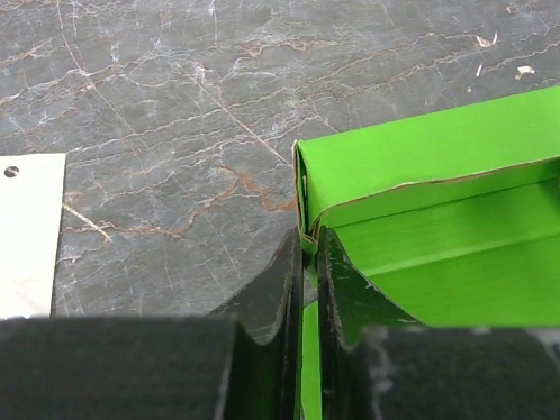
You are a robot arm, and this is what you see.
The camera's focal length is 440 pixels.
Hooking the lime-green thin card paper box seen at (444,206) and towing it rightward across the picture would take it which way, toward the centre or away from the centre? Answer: away from the centre
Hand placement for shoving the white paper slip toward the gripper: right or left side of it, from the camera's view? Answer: left
